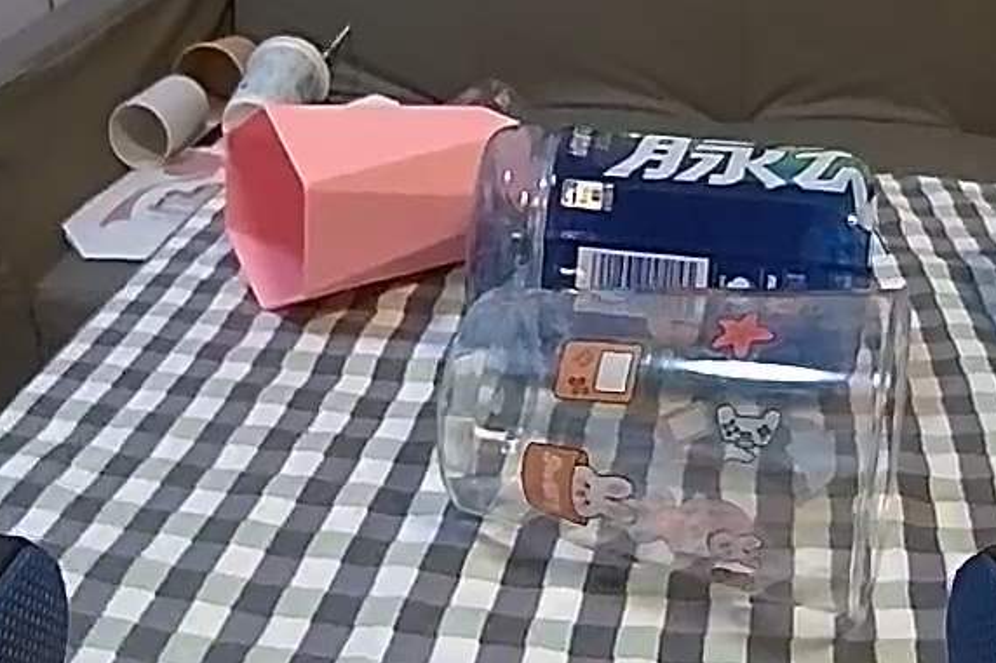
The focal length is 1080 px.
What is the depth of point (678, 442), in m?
0.212
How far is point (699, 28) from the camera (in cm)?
115.3
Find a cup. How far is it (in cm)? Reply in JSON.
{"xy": [173, 108], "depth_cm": 104.3}
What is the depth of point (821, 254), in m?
0.277
